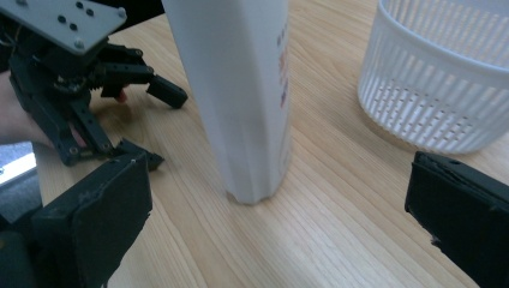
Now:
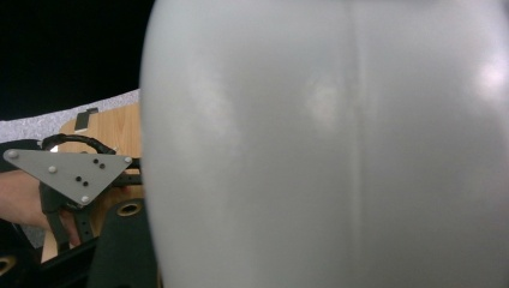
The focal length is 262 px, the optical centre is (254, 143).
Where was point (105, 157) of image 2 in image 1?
[91, 5]
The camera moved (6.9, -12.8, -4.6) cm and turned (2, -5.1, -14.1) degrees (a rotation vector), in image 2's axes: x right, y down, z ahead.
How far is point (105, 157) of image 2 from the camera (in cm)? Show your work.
Match in image 1: (91, 5)
Lens distortion: small
Corrected for the turn = (91, 5) rotated by (-2, 5.1, 14.1) degrees = (158, -8)
Parallax in y = -8 - 157 = -165 px
Pixels from centre = -8 - 143 = -151 px
Depth = (focal length * move down - pixels from centre * move ahead) / parallax = (262 * (-12.8) - (-151) * (-4.6)) / (-165) = (-3353.6 - 694.6) / (-165) = -4048.2 / (-165) = 24.5 cm
